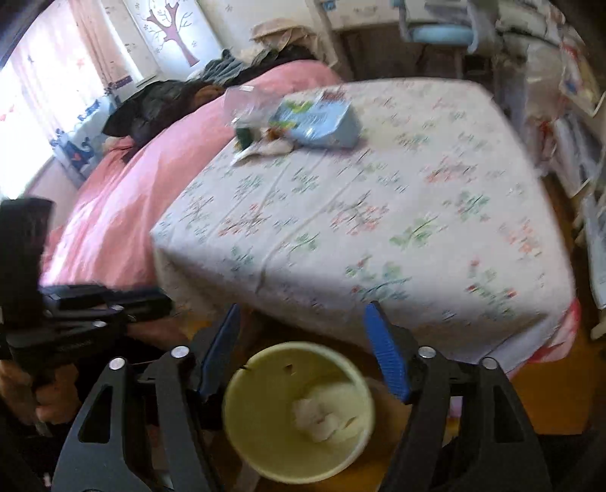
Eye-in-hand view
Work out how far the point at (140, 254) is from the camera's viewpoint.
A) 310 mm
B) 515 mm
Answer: A
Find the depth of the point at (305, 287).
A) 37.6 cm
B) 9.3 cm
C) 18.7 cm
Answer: C
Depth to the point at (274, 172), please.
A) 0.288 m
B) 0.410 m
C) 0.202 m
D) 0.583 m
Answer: A
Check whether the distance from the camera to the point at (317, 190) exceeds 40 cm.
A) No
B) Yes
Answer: A
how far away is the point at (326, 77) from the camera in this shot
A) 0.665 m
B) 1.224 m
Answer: A
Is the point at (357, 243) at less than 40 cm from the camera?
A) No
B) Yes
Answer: B
